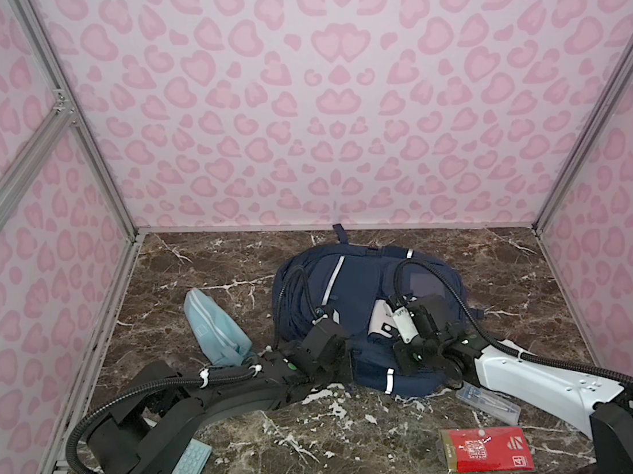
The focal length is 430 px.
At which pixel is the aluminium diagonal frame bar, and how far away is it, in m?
(60, 113), 0.913 m
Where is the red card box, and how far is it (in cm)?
(467, 451), 83.5 cm
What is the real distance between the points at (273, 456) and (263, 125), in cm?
73.3
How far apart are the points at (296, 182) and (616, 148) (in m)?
0.753
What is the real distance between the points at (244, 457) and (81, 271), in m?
0.598
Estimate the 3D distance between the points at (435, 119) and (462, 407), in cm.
65.3
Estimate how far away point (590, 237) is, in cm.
107.3
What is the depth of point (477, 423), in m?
0.876
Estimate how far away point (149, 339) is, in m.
1.013
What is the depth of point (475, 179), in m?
1.151
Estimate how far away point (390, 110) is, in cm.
99.6
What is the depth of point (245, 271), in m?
1.141
